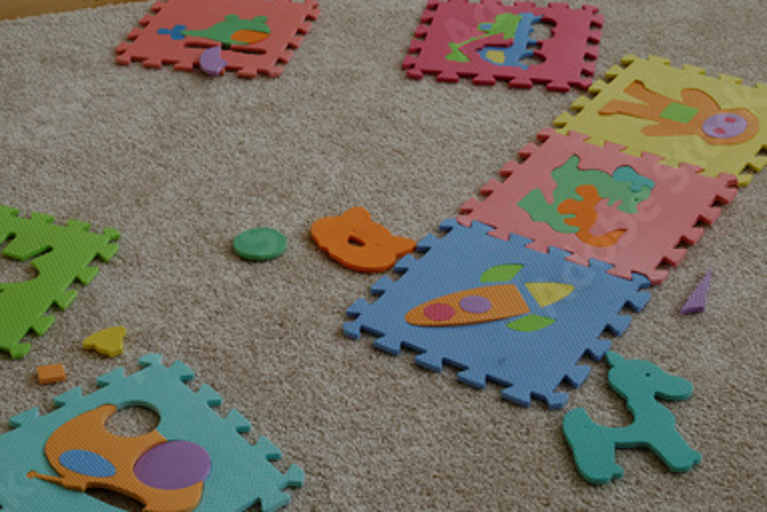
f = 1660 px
What is the Euclidean distance between the pink circle shape at <173, 464> and the small green foam piece at <637, 432>? Use feet. Answer: I'd say 1.7 ft.
Find the distance between the foam puzzle mat at <496, 312> and the camera. Use feet. Answer: Its depth is about 6.6 ft.
Along the viewing direction, how far away is pixel <161, 300>? Use feet. Answer: I'd say 6.8 ft.
Tell me how far into the scene the small green foam piece at <637, 432> sits, measured from the camera. Use feet. Answer: 6.0 ft.
